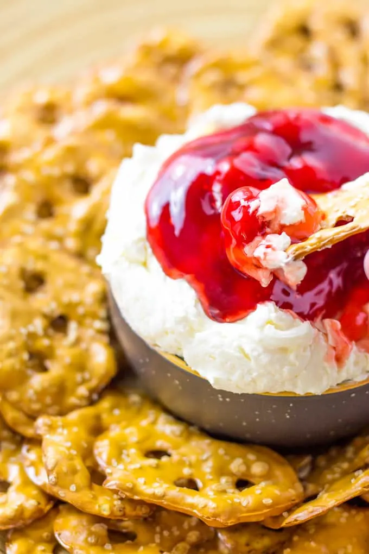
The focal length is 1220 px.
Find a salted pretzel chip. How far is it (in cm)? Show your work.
Location: (196, 471)
Edges: (94, 446), (300, 497)
Apparent size = √((300 - 94)² + (497 - 446)²) = 212 px
True size ≈ 5.0 cm
Depth = focal length × true size / apparent size = 1220 × 5.0 / 212 = 28.8 cm
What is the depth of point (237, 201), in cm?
26.5
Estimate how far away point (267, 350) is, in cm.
27.1
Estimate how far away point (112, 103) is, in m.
0.365
